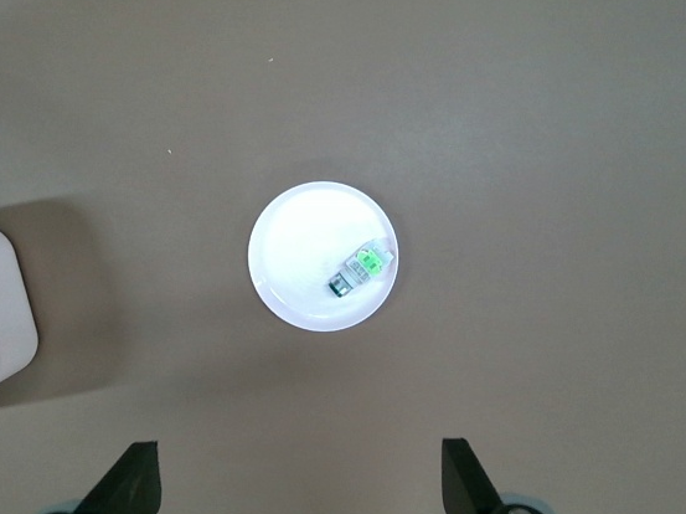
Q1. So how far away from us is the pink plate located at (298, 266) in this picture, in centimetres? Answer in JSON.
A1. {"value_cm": 60.0}

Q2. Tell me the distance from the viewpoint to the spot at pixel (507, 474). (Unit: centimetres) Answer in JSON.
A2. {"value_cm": 63.1}

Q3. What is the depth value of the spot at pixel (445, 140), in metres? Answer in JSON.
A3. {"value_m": 0.591}

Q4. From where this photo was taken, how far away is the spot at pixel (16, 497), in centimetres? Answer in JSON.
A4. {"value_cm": 64.4}

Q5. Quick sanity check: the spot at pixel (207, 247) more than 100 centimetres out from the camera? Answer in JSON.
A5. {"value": false}

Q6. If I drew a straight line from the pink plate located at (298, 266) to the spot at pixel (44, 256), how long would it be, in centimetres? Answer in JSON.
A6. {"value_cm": 33.2}

